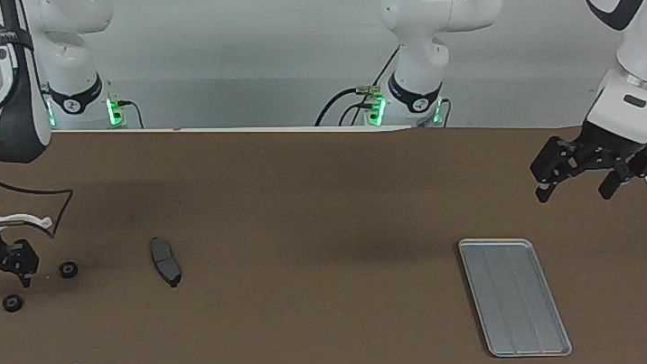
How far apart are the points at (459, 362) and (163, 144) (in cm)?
74.3
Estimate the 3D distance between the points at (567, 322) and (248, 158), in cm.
68.8
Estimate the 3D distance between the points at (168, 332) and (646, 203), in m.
1.003
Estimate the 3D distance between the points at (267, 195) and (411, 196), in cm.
29.8
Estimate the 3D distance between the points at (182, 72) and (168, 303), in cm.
111.9
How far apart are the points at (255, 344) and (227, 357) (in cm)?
5.3
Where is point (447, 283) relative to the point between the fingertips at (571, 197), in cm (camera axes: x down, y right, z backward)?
14.0, -8.4, -24.7
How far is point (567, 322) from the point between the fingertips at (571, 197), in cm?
31.3
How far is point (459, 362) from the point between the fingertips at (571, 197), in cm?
32.3
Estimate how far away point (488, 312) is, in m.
0.974
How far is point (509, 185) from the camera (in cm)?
115.6
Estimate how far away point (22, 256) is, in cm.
85.1
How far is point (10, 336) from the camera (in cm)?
94.1
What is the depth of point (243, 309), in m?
0.980
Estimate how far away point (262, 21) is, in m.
1.737
